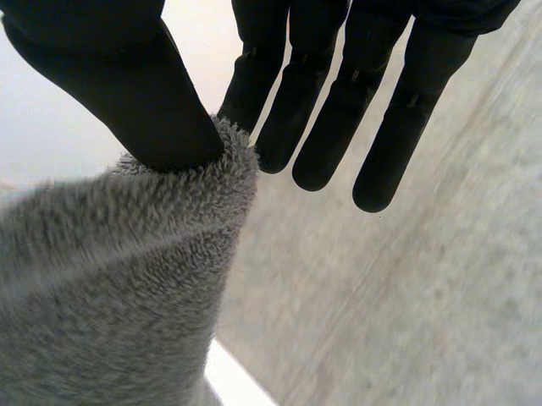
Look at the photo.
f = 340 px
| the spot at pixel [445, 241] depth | 595 millimeters. |
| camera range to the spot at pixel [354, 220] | 679 millimeters. |
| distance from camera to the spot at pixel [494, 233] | 564 millimeters. |
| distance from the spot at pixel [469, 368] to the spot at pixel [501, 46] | 578 millimeters. |
